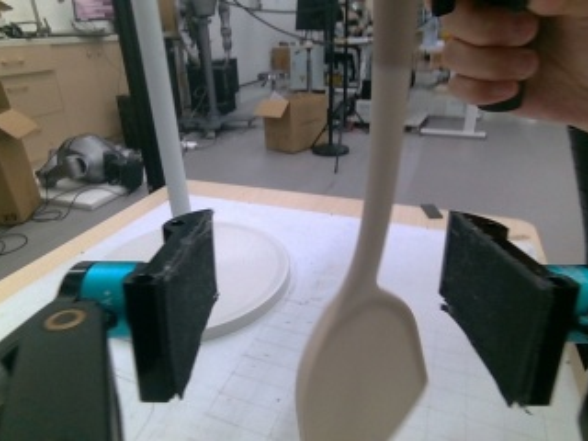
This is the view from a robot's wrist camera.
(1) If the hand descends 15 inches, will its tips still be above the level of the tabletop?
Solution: no
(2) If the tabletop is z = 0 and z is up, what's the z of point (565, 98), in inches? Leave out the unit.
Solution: 7.8
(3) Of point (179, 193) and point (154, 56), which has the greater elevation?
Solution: point (154, 56)
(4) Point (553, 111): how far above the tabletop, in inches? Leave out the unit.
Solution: 7.5
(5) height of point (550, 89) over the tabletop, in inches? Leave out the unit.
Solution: 8.0
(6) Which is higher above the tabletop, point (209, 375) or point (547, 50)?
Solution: point (547, 50)
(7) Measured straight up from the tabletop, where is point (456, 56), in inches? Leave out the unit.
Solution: 8.8
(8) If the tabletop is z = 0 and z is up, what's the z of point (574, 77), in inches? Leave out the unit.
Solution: 8.3
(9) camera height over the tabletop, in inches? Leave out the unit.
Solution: 9.3
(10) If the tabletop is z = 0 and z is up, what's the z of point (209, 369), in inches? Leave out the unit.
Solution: 0.0
